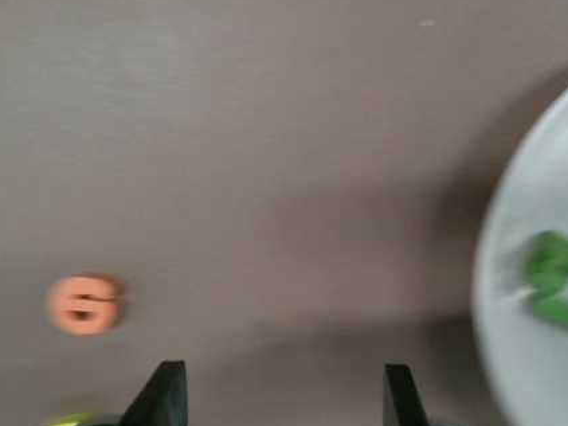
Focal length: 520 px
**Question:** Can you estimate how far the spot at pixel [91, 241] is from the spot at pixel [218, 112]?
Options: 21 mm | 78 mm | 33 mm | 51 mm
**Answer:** 78 mm

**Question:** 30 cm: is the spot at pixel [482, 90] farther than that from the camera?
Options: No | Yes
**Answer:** No

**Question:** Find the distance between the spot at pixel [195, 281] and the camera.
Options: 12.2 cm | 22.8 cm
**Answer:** 22.8 cm

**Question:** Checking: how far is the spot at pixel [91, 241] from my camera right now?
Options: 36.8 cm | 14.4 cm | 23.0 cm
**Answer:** 23.0 cm

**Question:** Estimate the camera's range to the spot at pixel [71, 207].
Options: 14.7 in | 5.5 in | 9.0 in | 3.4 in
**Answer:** 9.0 in

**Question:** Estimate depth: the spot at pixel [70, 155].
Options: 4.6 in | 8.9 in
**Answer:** 8.9 in

